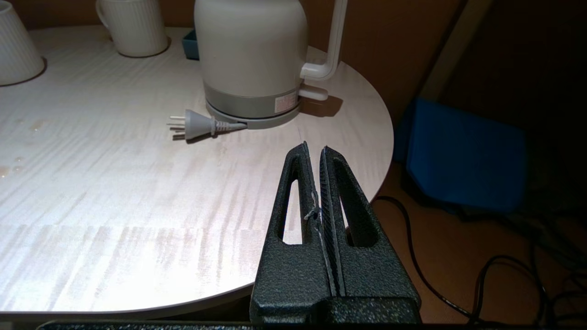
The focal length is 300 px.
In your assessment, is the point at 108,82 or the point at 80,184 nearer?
the point at 80,184

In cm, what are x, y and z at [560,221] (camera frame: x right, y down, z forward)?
(59.2, 12.4, 65.0)

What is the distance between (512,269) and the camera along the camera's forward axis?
1.885ft

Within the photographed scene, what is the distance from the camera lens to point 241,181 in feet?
1.065

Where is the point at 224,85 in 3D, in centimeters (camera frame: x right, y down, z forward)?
(-8.4, -9.7, 35.4)

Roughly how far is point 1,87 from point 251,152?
1.347ft

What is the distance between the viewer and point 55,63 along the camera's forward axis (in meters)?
0.492

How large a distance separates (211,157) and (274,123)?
0.320 feet

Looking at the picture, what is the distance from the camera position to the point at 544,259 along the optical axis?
1.934 feet

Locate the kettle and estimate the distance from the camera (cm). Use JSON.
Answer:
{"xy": [250, 51], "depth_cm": 31.8}

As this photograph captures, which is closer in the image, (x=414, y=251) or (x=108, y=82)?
(x=108, y=82)

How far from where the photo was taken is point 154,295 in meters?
0.232

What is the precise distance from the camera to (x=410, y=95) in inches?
31.33

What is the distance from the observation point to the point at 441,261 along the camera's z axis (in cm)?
58.3

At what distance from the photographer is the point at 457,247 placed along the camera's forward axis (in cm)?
60.7

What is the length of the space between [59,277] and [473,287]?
627 millimetres

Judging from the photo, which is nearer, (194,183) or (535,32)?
(194,183)

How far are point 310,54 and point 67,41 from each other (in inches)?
18.21
